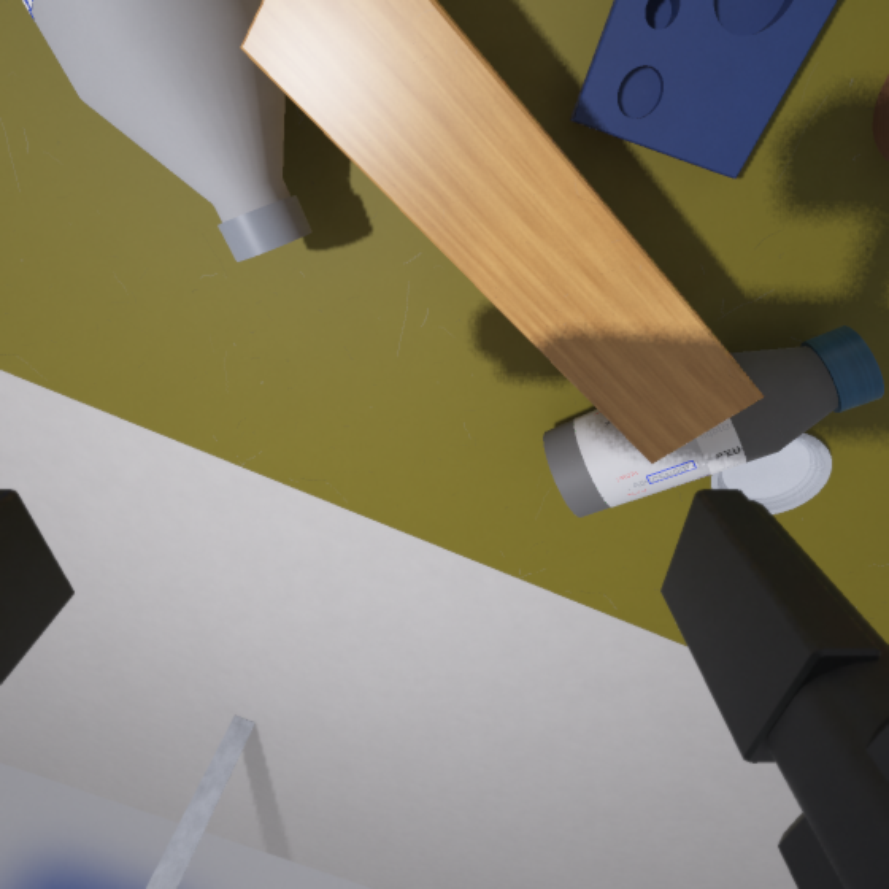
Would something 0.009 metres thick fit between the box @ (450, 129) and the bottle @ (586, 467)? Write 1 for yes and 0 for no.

0

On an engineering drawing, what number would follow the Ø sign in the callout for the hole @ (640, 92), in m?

Roughly 0.014 metres.

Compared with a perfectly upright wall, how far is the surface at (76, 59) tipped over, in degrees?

Roughly 67°.

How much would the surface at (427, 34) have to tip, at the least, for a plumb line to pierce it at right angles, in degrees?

Roughly 0°.

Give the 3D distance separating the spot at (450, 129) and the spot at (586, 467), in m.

Roughly 0.136 metres.

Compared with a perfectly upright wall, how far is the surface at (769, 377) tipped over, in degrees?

Roughly 33°.

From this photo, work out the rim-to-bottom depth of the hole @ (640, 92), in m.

Roughly 0.005 metres.

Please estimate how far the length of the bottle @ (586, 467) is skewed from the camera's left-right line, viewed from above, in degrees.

Roughly 33°.

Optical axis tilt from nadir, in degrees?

Roughly 35°.

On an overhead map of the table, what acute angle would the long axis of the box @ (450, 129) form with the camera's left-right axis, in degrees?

Roughly 42°.

